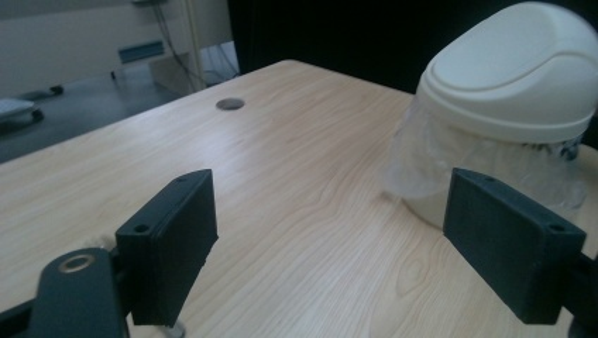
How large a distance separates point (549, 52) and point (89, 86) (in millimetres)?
2338

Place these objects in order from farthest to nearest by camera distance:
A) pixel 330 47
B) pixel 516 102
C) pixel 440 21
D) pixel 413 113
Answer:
pixel 330 47, pixel 440 21, pixel 413 113, pixel 516 102

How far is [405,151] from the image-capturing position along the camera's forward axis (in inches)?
12.40

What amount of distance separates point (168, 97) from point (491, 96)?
6.240 feet

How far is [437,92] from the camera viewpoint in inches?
10.18

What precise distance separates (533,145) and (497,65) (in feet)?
0.220

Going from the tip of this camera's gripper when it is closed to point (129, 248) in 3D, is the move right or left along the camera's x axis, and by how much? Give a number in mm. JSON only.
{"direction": "left", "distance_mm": 45}

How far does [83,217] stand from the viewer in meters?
0.318

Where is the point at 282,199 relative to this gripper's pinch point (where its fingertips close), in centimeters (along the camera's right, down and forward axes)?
(-2.8, 2.6, 23.2)

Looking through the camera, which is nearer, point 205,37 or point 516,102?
point 516,102

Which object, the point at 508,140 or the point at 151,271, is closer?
the point at 151,271

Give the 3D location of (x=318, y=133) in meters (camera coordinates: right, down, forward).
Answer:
(0.028, -0.054, 0.458)

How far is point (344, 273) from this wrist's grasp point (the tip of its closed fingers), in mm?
181

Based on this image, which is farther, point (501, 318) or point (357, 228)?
point (357, 228)

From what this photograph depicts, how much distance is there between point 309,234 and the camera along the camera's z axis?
0.306m

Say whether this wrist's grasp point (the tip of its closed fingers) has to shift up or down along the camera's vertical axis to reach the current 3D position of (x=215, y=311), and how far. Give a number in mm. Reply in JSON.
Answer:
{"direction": "down", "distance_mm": 106}

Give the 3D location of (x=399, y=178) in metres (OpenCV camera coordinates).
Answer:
(0.107, 0.010, 0.327)

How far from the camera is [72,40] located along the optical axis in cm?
118.5

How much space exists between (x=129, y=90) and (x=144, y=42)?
2.104ft

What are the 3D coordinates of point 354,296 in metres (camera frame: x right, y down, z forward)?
(0.046, 0.105, 0.252)

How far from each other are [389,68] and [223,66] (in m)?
1.088

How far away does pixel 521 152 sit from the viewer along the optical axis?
23.5 centimetres

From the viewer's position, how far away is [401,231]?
1.018ft

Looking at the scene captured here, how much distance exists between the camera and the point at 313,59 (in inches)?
59.96

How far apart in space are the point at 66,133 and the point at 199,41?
2.640 feet

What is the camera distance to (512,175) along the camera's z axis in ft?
0.800

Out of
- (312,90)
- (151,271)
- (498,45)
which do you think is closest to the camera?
(151,271)
